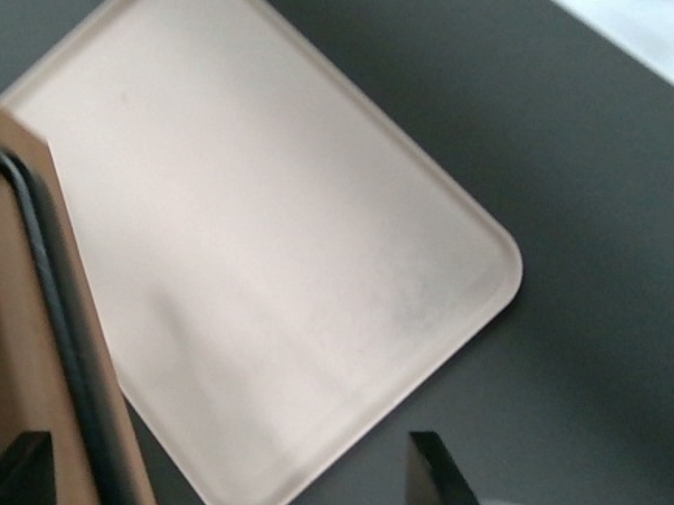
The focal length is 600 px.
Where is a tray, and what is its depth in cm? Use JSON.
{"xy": [289, 266], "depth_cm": 43.4}
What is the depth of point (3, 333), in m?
0.193
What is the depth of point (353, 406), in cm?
40.7
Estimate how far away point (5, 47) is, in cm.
51.7
